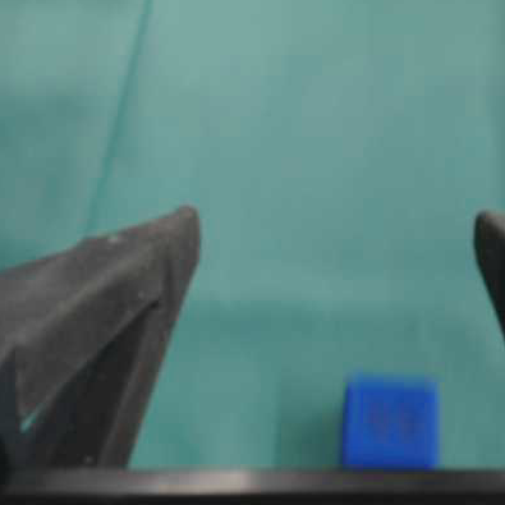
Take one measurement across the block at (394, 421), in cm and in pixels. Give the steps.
Physical span ≈ 3.9 cm
Opposite edges: (343, 421), (437, 421)
Apparent span = 437 − 343 = 94 px
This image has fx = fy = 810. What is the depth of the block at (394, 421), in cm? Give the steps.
Distance from the camera = focal length × physical span / apparent span = 810 × 3.9 / 94 = 33.6 cm
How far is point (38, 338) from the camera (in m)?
0.09
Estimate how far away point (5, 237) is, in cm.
42.7
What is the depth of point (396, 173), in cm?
45.5
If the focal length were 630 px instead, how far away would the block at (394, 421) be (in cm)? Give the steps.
Distance from the camera = focal length × physical span / apparent span = 630 × 3.9 / 94 = 26.1 cm
